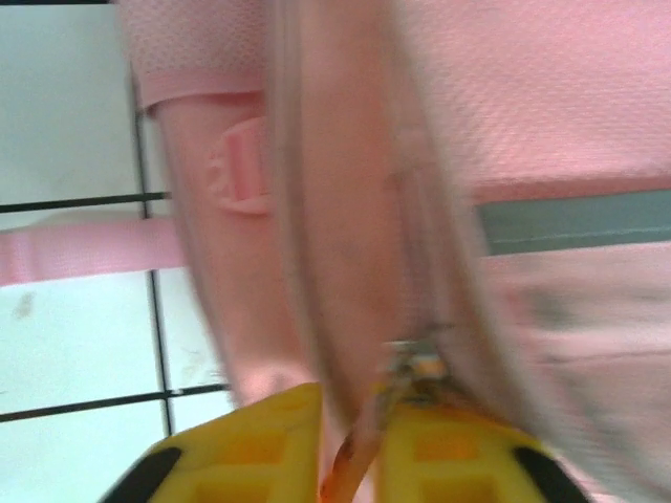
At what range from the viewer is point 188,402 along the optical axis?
20.8 centimetres

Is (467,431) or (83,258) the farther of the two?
(83,258)

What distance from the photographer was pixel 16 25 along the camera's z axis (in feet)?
0.655

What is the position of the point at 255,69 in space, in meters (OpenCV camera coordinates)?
(-0.022, -0.052, 0.117)

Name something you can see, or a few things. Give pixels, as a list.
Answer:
- small metal zip slider (416,365)

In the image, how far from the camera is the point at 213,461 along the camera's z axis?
2.43 inches

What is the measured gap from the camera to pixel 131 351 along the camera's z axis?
0.204 m

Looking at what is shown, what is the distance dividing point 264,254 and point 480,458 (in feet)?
0.244

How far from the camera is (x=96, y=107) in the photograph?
0.204m

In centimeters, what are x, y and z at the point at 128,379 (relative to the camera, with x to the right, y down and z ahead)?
(-10.2, 6.2, 20.4)

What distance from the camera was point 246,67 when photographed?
116mm

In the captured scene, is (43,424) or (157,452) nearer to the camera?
(157,452)

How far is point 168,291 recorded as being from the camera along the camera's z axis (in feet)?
0.680

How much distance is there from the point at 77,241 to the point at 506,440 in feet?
0.683

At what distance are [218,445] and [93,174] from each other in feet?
0.602

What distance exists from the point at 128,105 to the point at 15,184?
6.6 cm

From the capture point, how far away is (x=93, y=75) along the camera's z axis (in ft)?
0.669

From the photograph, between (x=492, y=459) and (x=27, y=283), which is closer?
(x=492, y=459)
